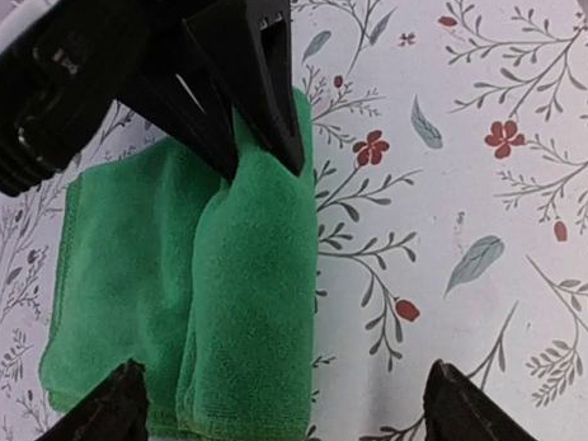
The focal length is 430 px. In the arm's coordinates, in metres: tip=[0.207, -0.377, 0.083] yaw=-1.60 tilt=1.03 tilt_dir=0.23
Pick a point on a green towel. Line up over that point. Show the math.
Green towel: pixel (196, 322)
Spot straight below the gripper: (365, 390)
Error right in the picture ≈ -0.049 m
Error up in the picture ≈ 0.026 m
Picture right, in the arm's axes = (cos(yaw), sin(yaw)) = (cos(-1.60), sin(-1.60)) = (-0.029, -1.000)
Picture up, in the arm's axes = (-sin(yaw), cos(yaw)) = (1.000, -0.029)
Move = error right × picture right + error up × picture up = -0.049 × (-0.029, -1.000) + 0.026 × (1.000, -0.029) = (0.027, 0.048) m
New position = tip + move = (0.207, -0.377) + (0.027, 0.048) = (0.234, -0.329) m
Length of the move = √(0.027² + 0.048²) = 0.055 m
Lined up before moving (within 0.02 m)? 0.055 ≥ 0.02, so no
